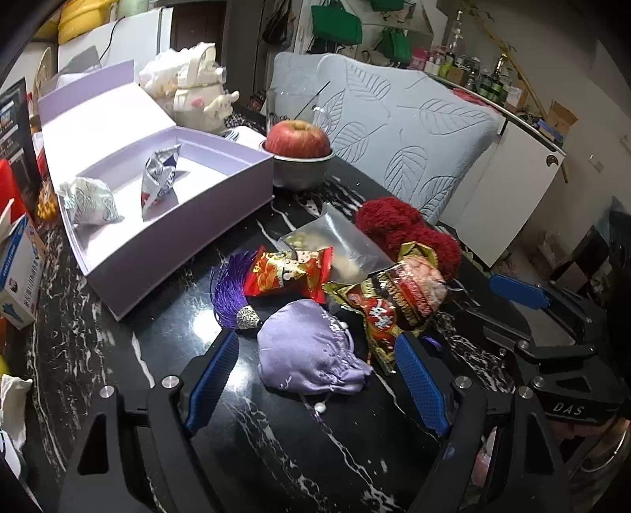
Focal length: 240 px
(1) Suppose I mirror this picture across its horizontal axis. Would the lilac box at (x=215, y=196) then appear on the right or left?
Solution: left
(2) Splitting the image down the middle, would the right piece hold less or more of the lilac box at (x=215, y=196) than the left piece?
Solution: less
